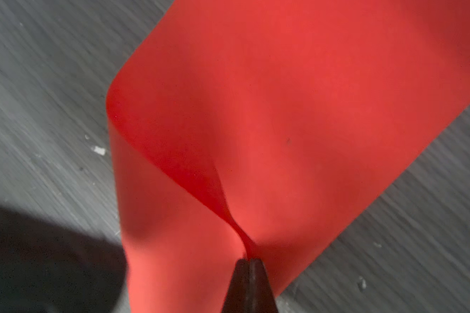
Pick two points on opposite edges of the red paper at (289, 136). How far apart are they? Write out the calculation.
Actual size: about 10.0 cm
Edge pixels: (166, 13), (363, 209)
Size in the image = sqrt((363 - 166)^2 + (209 - 13)^2) = 278 px
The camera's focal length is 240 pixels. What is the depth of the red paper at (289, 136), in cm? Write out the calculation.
Depth = focal length * actual size / size in the image = 240 * 10.0 / 278 = 8.6 cm
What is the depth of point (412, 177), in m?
0.080
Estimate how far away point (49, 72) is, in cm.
10.8
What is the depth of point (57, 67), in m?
0.107
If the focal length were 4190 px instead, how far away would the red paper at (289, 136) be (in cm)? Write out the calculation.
Depth = focal length * actual size / size in the image = 4190 * 10.0 / 278 = 150.7 cm
